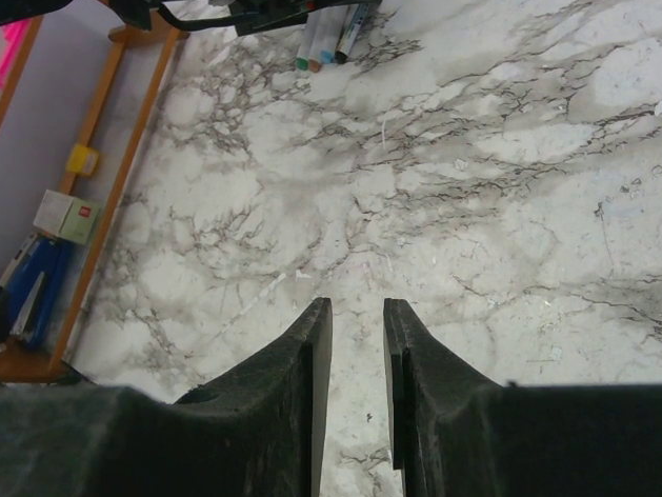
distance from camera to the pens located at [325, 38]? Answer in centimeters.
42.5
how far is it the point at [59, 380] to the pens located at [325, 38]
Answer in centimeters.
51.0
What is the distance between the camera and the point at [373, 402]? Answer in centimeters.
30.7
